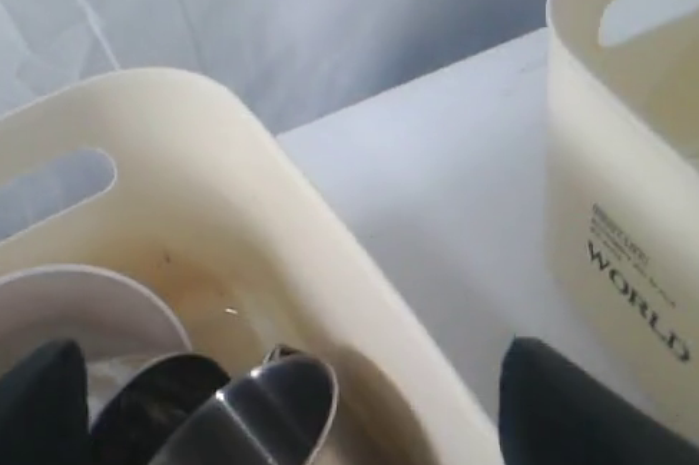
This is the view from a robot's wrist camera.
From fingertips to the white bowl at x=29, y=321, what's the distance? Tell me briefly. Estimated at 177 mm.
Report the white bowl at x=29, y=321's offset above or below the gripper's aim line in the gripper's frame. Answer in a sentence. Go 64 mm down.
